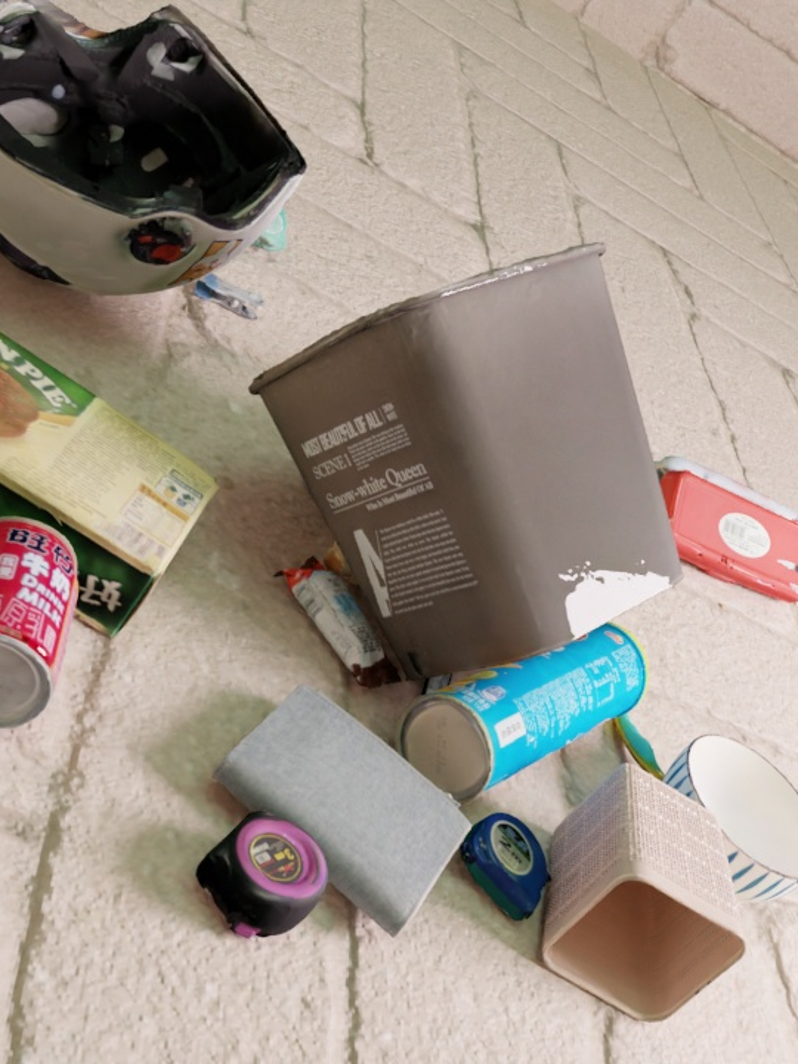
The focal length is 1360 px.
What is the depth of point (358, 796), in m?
0.73
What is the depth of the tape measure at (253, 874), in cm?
68.1
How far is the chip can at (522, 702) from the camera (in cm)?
88.7
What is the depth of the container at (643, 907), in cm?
80.9
